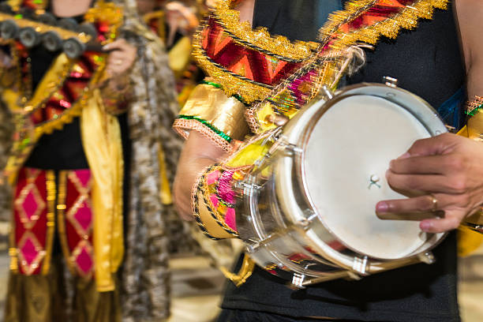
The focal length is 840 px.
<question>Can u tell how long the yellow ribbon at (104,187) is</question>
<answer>0.563 metres</answer>
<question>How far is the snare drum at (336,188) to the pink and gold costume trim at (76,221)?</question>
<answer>1.383 metres</answer>
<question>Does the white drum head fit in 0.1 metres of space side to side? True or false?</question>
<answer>false</answer>
